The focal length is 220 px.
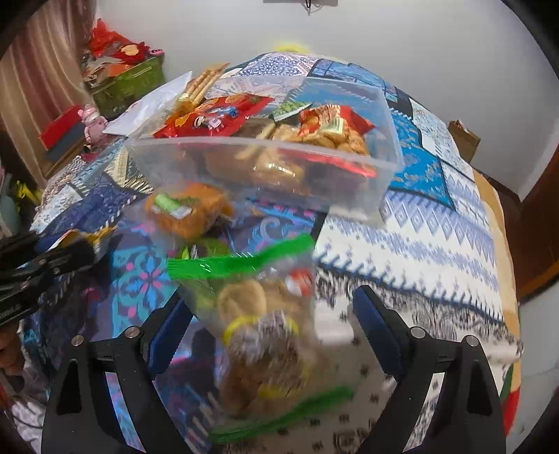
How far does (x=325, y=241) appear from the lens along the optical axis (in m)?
0.168

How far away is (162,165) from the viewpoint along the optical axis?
0.190 metres

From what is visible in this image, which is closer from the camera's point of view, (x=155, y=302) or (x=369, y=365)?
(x=369, y=365)

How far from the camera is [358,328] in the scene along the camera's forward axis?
0.385 ft

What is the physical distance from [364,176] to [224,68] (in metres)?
0.230

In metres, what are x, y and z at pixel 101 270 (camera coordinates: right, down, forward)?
(-0.161, 0.036, 0.153)

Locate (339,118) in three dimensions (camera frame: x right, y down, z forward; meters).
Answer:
(0.055, -0.094, 0.157)

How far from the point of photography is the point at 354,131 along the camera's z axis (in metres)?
0.156

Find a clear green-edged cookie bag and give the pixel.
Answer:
[262,331]

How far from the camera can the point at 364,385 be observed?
0.319 ft

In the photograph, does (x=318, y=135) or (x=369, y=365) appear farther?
(x=318, y=135)

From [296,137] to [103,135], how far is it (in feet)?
3.228

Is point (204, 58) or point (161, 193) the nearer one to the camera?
point (161, 193)

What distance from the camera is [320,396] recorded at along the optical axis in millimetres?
97

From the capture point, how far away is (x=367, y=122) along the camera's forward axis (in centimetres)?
18.2

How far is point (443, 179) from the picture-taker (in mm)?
212

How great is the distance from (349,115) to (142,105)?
0.951 m
